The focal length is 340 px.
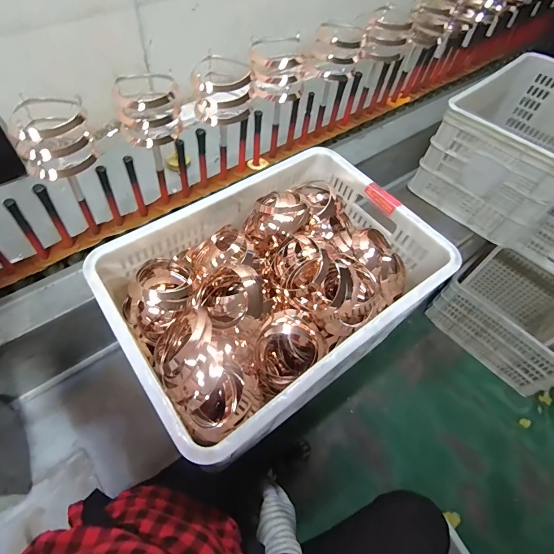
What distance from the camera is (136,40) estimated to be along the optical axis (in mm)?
803

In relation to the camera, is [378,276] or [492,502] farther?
[492,502]

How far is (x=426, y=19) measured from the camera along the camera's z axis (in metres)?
0.899

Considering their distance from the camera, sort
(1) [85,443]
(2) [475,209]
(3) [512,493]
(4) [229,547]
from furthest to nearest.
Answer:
1. (3) [512,493]
2. (2) [475,209]
3. (1) [85,443]
4. (4) [229,547]

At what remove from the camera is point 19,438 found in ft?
2.000

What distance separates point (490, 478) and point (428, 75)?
1.445m

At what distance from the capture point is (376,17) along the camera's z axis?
81.4 cm

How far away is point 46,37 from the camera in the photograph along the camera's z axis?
2.352 feet

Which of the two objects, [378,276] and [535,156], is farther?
[535,156]

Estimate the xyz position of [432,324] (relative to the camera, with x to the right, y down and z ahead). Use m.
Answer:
(0.679, 0.204, 1.611)

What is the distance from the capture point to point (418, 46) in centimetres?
95.4

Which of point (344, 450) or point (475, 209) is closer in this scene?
point (475, 209)

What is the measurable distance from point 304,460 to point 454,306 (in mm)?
898

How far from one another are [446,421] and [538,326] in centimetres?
59.4

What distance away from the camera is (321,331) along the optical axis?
576mm

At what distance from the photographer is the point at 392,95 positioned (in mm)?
1042

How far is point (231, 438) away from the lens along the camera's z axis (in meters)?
0.407

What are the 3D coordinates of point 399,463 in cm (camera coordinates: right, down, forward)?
(46.5, 72.2, 142.2)

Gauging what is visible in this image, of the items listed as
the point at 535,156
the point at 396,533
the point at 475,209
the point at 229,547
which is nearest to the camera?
the point at 229,547

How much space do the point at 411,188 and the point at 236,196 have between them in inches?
28.32

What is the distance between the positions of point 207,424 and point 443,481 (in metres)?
1.313

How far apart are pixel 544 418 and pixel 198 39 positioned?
6.116ft

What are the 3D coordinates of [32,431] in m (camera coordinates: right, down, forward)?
(-0.473, 0.297, 0.632)
